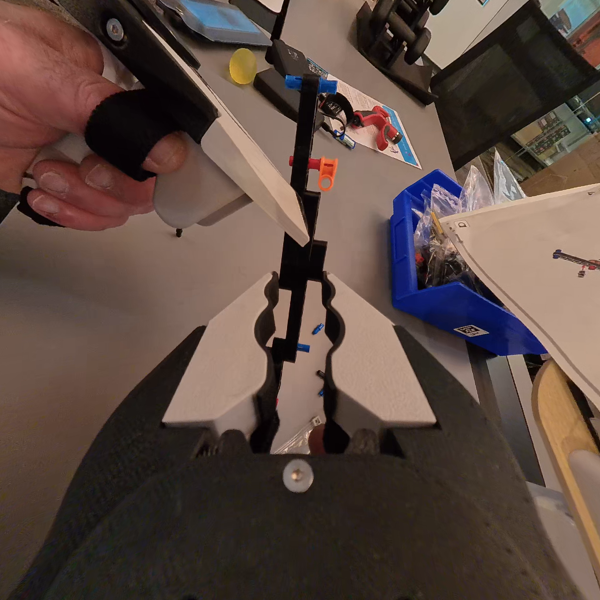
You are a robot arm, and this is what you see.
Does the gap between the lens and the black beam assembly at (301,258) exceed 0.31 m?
no
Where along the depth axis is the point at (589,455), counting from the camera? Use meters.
0.148 m
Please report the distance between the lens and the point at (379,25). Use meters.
0.709 m
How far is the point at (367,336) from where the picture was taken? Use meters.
0.089 m
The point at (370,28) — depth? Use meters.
0.743 m
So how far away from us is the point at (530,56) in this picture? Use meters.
0.799 m
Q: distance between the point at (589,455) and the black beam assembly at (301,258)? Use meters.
0.203 m
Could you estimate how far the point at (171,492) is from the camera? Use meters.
0.047 m
